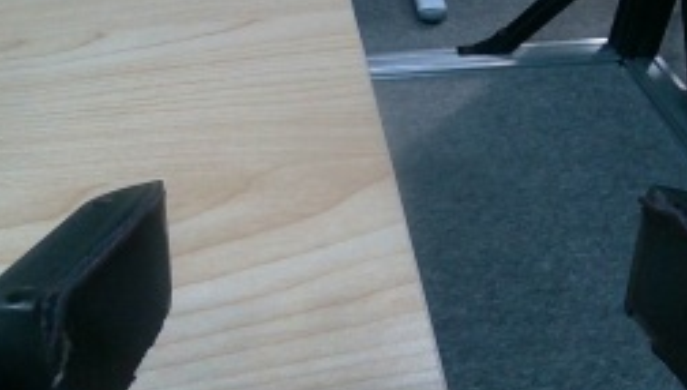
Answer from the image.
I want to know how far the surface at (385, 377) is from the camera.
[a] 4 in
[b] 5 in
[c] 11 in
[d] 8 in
[b] 5 in

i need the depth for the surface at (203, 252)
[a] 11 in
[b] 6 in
[b] 6 in

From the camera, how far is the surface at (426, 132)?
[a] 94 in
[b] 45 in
[b] 45 in

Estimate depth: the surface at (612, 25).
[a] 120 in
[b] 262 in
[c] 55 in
[c] 55 in

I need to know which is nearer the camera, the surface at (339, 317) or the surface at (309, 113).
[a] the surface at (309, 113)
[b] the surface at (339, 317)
[b] the surface at (339, 317)

